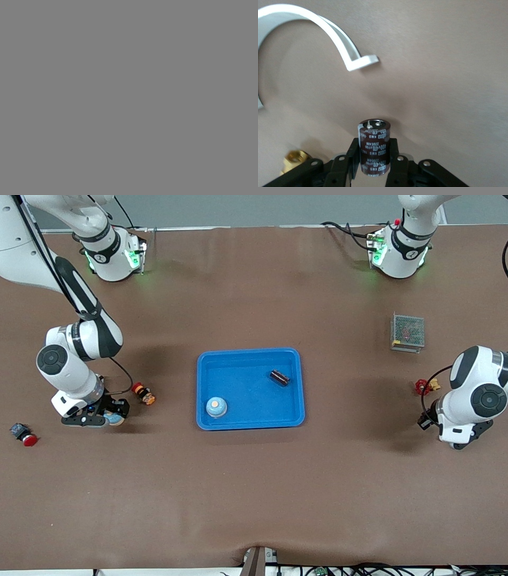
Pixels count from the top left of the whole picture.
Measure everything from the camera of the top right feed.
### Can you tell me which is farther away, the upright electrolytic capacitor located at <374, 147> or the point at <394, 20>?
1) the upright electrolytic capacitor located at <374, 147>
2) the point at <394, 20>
2) the point at <394, 20>

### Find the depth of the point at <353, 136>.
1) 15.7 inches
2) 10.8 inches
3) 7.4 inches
3) 7.4 inches

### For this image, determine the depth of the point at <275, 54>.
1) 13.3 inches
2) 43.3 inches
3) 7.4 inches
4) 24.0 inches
3) 7.4 inches

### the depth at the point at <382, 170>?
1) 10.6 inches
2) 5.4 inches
2) 5.4 inches

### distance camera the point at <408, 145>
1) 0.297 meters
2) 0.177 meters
2) 0.177 meters

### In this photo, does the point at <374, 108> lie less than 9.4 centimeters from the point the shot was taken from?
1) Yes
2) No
2) No

